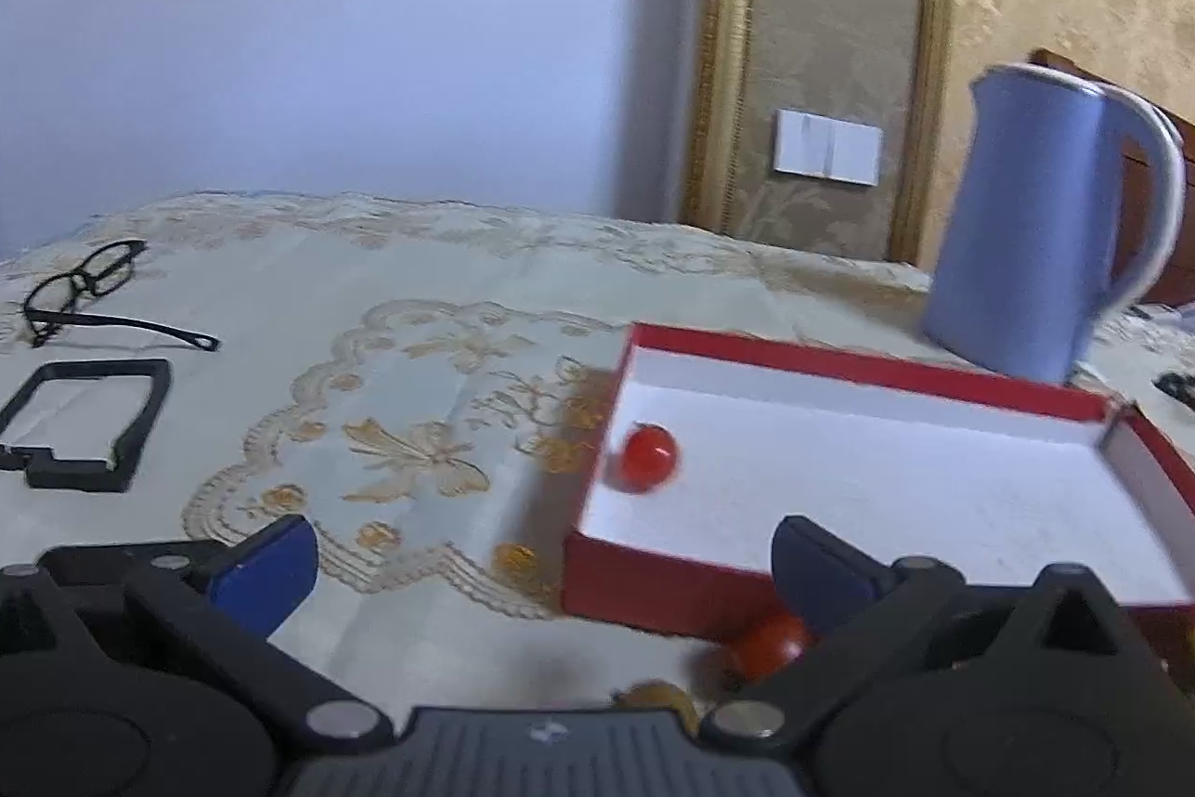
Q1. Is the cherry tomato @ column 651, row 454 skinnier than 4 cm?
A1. Yes

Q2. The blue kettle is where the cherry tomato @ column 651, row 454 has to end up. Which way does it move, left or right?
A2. right

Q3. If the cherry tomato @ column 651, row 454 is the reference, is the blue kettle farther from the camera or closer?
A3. farther

